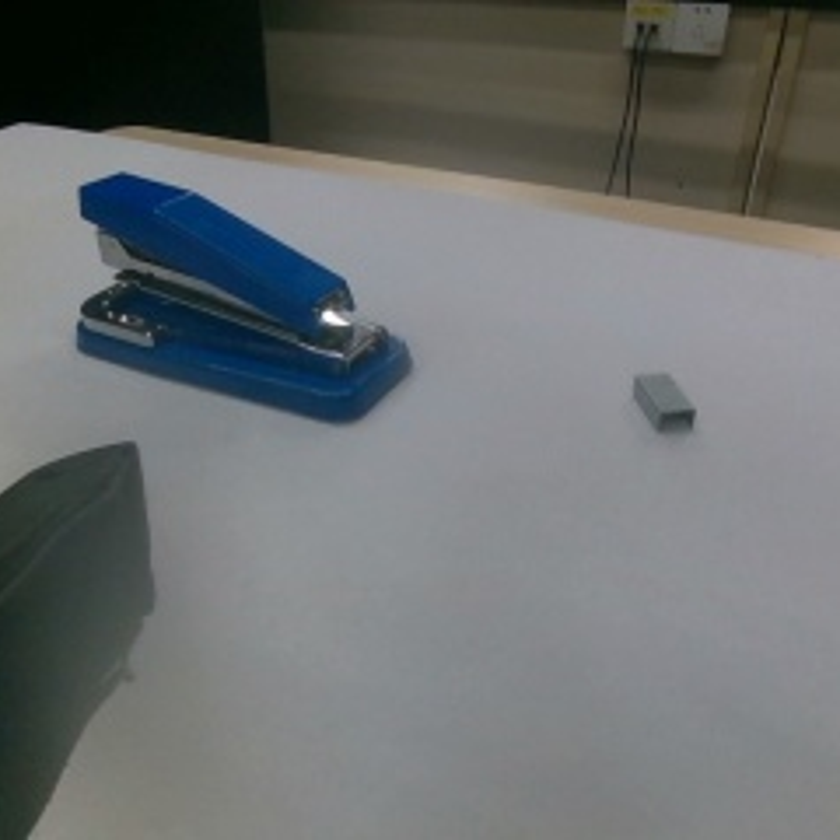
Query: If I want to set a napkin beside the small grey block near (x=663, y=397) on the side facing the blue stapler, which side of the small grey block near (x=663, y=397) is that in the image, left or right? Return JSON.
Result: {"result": "left"}
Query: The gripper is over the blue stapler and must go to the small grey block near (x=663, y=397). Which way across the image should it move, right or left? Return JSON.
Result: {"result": "right"}
